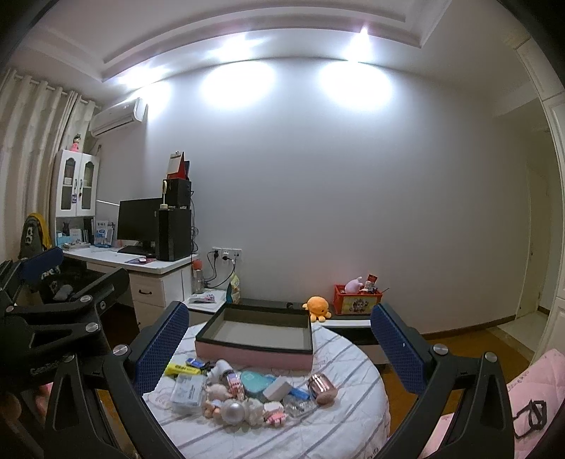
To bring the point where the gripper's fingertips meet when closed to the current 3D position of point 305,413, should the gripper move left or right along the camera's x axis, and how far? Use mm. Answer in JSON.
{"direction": "right", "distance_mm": 47}

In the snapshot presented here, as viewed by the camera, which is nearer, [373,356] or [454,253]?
[373,356]

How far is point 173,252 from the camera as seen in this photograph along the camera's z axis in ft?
4.62

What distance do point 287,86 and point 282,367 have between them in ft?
6.35

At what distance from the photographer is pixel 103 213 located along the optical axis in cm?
180.9

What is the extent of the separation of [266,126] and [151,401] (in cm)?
177.4

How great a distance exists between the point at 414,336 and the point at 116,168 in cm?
257.1

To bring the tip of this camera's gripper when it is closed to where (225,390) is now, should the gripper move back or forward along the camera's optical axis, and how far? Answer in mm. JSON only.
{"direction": "forward", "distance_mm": 194}

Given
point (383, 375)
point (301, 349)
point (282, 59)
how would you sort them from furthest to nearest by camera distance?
point (282, 59)
point (383, 375)
point (301, 349)

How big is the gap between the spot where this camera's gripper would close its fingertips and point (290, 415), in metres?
0.31

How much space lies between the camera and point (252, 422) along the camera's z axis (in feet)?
0.87

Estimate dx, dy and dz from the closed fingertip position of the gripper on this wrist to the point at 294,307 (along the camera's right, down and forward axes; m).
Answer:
(0.116, 0.429, 1.392)

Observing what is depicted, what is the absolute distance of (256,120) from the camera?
1.56 metres

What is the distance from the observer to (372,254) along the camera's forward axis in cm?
157.1

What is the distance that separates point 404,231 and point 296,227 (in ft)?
2.86

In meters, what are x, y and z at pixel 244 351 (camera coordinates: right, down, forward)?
(-0.076, 0.245, 0.444)

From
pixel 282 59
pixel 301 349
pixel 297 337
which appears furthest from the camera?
pixel 282 59

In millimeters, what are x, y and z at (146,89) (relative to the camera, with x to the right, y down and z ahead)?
(-1473, -1705, 1641)

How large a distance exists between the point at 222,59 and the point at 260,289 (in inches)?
84.81

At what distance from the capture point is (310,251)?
1.61 metres

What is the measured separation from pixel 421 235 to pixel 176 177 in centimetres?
195.2

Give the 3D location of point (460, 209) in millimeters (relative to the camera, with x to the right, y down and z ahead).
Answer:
(1654, -294, 1446)

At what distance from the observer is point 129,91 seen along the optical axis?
167.6 cm

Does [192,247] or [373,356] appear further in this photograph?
[192,247]

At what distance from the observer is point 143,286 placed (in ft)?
3.91

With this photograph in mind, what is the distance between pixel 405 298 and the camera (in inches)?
61.79

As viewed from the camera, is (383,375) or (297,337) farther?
(383,375)
